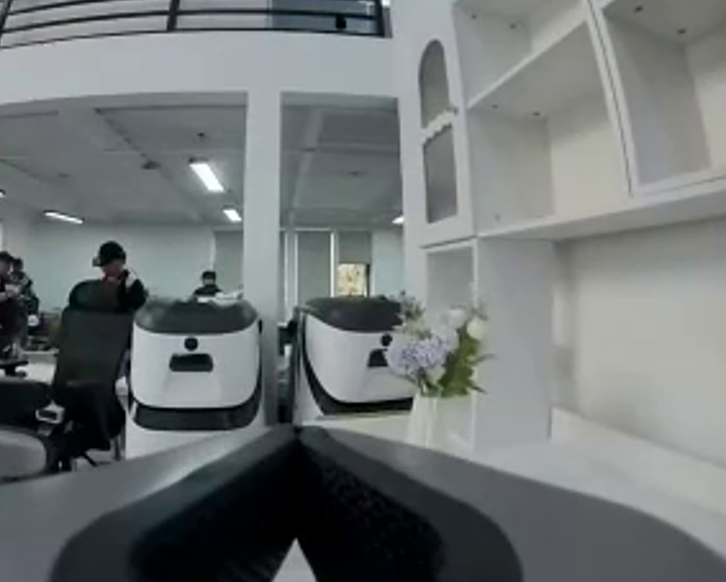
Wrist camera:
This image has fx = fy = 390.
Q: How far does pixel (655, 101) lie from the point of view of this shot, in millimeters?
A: 501 mm
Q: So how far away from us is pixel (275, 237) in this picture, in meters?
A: 2.167 m
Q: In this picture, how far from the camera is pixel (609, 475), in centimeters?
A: 71.6 cm
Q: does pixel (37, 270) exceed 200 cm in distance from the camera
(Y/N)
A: Y
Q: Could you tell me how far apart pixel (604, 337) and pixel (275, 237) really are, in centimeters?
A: 173.5 cm
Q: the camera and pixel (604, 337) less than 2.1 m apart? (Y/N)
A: Y
